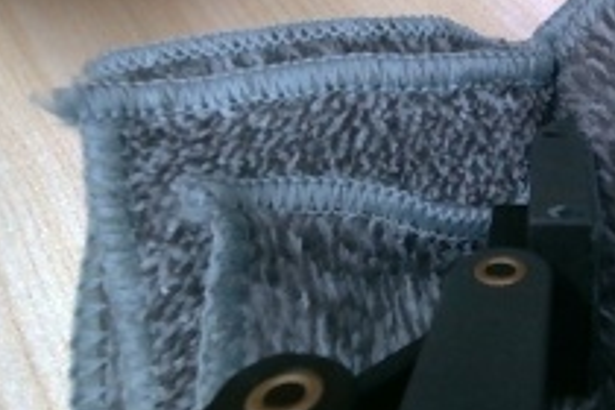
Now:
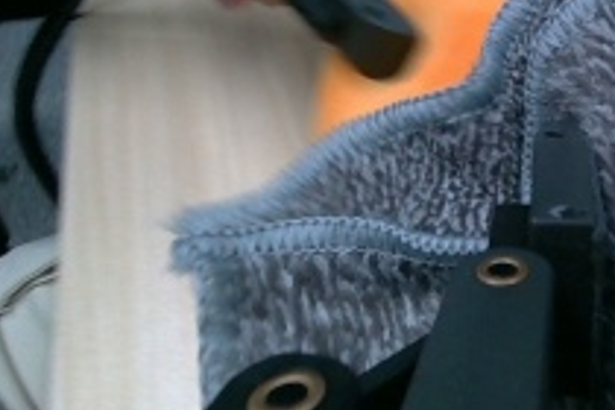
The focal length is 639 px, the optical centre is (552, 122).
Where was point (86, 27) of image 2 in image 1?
out of view
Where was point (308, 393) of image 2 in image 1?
on the gripper
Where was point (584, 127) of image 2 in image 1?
moved
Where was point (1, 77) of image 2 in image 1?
out of view
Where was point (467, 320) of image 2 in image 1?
on the gripper
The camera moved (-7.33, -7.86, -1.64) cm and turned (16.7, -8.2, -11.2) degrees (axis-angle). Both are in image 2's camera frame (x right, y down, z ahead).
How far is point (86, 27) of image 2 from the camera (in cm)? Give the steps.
In image 1: out of view, so can't triangulate
Depth by eye: about 30.3 cm
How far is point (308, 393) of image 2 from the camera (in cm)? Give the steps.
In image 1: it moves with the camera, so can't triangulate
Depth by eye: about 5.8 cm
